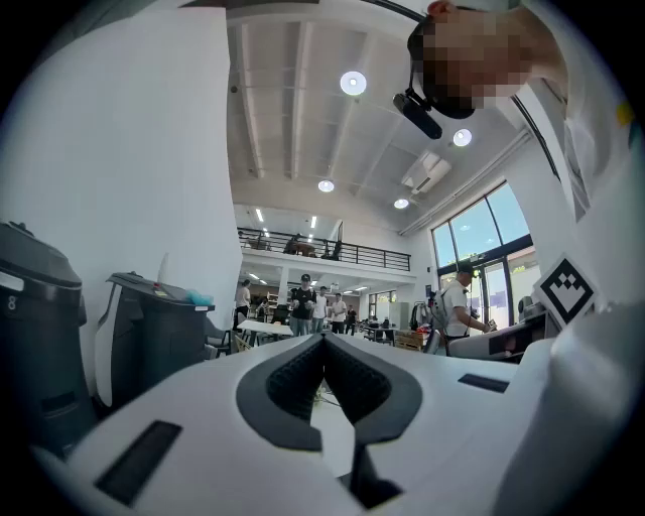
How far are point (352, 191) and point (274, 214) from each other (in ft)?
11.037

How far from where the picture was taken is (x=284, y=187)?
220.30 inches

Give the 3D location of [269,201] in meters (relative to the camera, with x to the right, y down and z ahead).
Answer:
(-1.930, -2.267, 5.488)

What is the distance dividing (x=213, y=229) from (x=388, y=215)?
644.2cm

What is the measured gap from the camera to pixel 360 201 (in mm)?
6102

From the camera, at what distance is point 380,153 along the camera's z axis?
13.415ft

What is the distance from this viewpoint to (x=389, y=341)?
3206 mm

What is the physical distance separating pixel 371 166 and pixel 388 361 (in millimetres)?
5839

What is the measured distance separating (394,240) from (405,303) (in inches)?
106.16

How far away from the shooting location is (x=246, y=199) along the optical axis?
5.343 metres

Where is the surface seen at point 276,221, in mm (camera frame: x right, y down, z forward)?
(-1952, -1756, 6632)

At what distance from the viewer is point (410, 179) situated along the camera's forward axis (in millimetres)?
4193

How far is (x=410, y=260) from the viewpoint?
595.6cm

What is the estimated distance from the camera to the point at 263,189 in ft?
17.902

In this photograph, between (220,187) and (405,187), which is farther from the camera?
(405,187)

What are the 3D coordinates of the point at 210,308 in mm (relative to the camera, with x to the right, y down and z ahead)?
(-712, 317, 844)

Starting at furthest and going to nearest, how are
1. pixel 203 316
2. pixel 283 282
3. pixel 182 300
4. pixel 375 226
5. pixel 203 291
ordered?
pixel 375 226
pixel 283 282
pixel 203 291
pixel 203 316
pixel 182 300

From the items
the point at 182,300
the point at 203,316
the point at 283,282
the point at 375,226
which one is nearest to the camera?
the point at 182,300

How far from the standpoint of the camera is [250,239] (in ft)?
16.654

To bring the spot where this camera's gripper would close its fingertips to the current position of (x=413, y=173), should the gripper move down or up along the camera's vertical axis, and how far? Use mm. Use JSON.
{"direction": "up", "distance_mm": 2741}

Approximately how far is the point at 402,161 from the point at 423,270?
4.041m

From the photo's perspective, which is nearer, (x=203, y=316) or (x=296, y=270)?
(x=203, y=316)

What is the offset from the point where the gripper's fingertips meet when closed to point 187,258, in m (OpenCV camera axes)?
(-1.499, -0.072, 1.305)

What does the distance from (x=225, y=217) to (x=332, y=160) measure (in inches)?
159.38

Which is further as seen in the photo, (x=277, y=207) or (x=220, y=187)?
(x=277, y=207)

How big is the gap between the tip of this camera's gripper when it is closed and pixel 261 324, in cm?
235.1

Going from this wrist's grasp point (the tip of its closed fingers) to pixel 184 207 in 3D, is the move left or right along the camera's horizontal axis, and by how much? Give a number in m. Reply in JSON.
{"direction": "left", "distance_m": 1.399}
